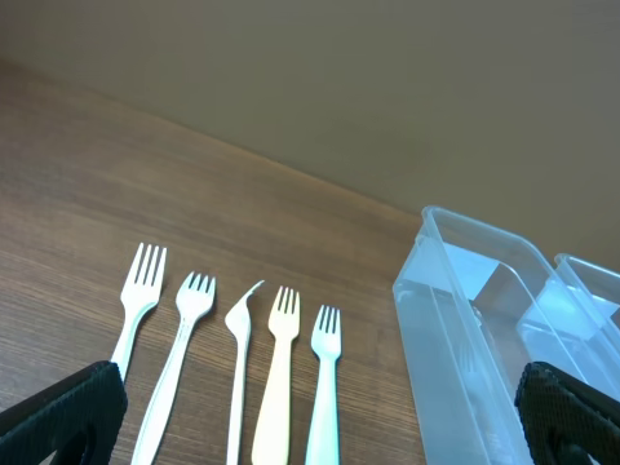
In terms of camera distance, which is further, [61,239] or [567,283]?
[567,283]

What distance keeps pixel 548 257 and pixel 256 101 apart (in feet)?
1.680

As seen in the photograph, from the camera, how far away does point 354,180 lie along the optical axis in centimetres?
62.9

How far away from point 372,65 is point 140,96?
0.329m

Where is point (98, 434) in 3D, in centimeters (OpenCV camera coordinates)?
(-4.3, 4.2, 8.7)

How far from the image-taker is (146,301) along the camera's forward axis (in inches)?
12.55

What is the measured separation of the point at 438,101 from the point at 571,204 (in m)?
0.259

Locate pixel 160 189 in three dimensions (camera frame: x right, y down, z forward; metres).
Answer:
(-0.160, -0.047, 0.457)

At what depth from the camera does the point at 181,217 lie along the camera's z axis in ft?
1.403

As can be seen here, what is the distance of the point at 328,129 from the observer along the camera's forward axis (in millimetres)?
593

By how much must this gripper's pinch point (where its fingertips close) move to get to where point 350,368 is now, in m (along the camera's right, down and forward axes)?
(0.031, 0.076, 0.243)

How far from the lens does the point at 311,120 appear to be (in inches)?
23.23

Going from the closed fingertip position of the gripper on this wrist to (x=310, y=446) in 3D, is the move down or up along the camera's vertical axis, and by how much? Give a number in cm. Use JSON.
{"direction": "down", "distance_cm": 10.3}

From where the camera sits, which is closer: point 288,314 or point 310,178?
point 288,314

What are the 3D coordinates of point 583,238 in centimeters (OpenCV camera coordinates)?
(42.3, 0.9, 62.8)

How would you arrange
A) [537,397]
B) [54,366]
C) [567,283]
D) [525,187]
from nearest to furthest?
[537,397]
[54,366]
[567,283]
[525,187]

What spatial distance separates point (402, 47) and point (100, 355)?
18.68 inches

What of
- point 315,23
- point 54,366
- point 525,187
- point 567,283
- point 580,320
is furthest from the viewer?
point 525,187

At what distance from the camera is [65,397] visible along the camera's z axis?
77 mm

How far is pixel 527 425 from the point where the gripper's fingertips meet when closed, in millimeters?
46

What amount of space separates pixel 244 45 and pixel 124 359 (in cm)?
42.8

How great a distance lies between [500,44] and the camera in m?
0.508

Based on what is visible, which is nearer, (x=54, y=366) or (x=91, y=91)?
(x=54, y=366)

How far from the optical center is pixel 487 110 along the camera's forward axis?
55.1cm

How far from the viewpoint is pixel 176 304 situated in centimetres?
33.0

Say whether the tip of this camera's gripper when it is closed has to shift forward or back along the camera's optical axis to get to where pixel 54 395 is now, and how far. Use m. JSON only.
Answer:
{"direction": "back", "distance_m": 0.019}

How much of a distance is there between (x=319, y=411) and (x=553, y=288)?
0.259 metres
